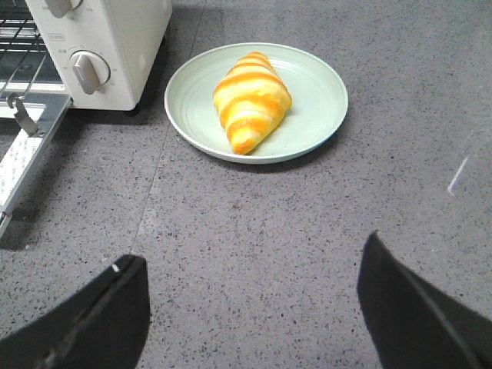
Q: Determine whether the bread at pixel (251, 98) is narrower than 6 cm.
A: No
Q: Find the depth of the pale green plate at pixel (317, 88). A rough figure will do.
A: About 44 cm
